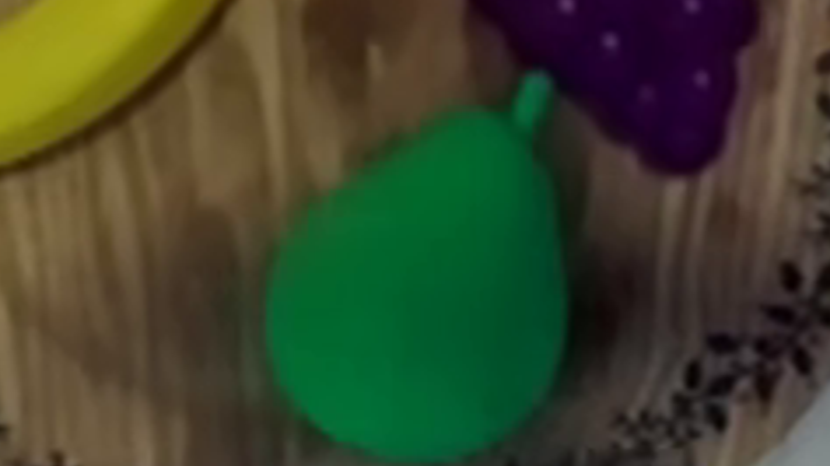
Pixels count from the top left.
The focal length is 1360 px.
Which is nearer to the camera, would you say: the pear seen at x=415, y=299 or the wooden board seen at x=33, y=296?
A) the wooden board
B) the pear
B
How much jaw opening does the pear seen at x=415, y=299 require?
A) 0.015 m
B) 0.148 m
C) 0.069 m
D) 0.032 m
C
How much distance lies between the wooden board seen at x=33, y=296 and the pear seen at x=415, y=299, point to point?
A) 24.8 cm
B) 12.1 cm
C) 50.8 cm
B
